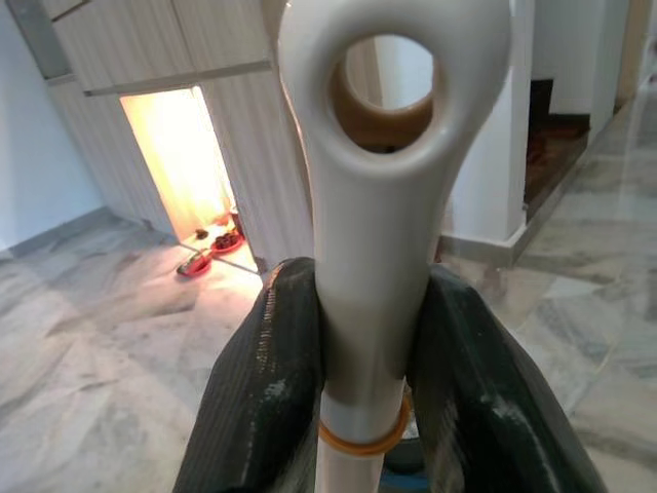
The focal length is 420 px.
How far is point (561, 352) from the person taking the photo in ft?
3.38

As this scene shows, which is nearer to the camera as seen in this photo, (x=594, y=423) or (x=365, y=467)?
(x=365, y=467)

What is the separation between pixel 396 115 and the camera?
64 mm

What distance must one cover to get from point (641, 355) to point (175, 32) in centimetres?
151.8

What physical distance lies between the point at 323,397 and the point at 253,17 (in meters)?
1.10

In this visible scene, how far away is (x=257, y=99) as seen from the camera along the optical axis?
1.14 metres

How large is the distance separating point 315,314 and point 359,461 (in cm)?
5.4

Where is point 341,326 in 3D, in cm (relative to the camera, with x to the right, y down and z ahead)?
(0.2, 1.5, 7.7)

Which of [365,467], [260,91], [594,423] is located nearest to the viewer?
[365,467]

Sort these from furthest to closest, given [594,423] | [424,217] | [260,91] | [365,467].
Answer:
[260,91] > [594,423] > [365,467] > [424,217]

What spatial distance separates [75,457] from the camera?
1.04 meters

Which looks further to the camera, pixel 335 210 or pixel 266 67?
pixel 266 67

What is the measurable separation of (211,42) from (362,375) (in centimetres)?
126.6

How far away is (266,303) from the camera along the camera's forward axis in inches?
2.92

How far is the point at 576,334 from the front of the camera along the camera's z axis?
3.523ft

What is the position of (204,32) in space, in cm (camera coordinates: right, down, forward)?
(-35.4, -58.7, 115.3)

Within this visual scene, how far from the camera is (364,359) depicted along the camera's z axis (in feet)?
0.26

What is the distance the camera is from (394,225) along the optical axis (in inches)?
2.46

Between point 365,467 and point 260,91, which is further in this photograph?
point 260,91

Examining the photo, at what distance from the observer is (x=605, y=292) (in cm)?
118.7

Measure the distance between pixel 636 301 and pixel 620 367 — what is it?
0.27 metres

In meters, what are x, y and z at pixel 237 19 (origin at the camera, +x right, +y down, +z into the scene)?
(-0.239, -0.565, 1.045)

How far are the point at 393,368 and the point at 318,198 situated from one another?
38 mm
